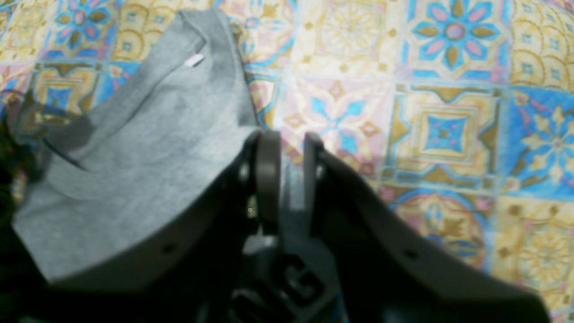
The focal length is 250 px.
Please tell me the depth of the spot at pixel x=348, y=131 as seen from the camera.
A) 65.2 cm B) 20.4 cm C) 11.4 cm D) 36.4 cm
B)
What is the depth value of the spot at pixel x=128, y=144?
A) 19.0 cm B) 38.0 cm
A)
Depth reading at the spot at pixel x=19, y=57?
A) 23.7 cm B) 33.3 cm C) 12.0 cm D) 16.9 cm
A)
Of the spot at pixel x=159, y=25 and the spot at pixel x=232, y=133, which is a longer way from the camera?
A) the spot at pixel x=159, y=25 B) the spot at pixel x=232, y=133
A)
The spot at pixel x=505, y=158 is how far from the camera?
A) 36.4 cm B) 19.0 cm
B)
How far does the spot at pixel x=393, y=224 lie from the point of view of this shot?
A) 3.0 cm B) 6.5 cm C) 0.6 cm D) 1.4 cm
B)
